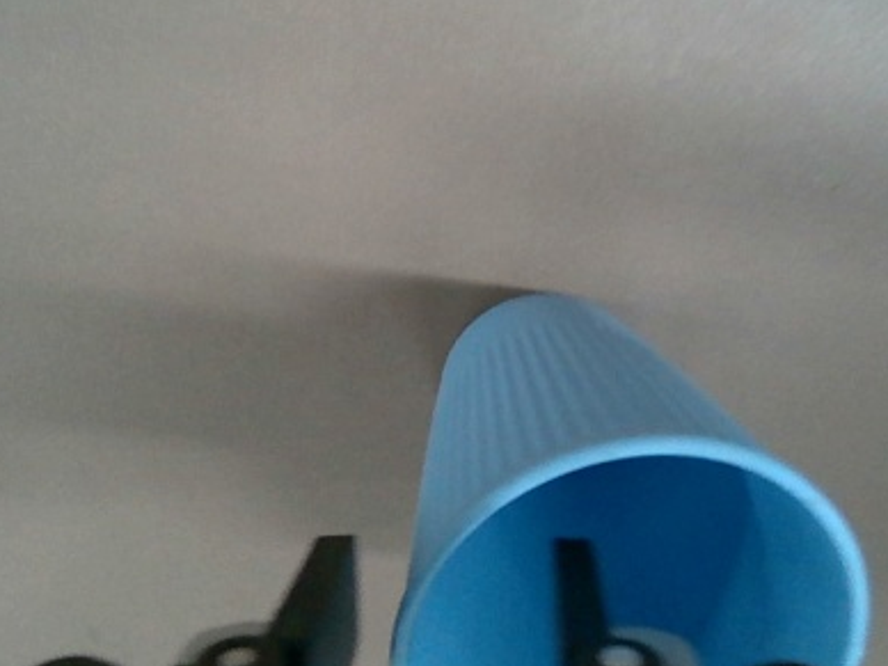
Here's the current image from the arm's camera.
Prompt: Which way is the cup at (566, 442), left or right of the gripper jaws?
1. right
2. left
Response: 1

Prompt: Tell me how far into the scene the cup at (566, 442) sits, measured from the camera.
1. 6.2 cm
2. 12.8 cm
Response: 2

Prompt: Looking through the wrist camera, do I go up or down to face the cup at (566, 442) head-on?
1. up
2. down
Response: 1

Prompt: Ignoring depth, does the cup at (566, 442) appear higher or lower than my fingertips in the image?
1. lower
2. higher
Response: 2

